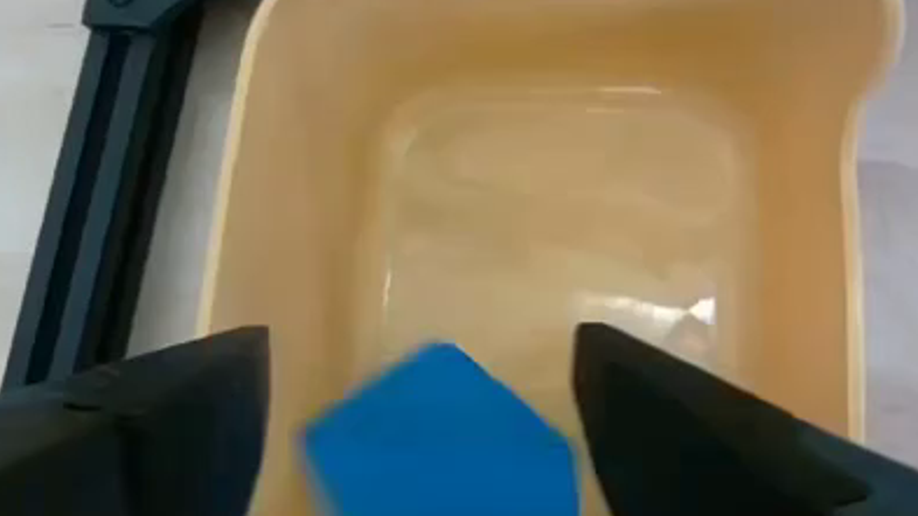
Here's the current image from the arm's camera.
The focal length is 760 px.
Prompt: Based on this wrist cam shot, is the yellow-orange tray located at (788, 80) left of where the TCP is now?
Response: No.

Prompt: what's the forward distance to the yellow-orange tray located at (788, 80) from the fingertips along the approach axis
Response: About 0.046 meters.

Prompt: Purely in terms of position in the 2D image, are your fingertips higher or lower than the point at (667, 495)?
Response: Higher.

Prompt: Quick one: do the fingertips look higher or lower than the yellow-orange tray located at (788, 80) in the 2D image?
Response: Lower.

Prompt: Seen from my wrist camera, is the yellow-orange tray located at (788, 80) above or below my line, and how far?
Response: Up by 0.033 meters.

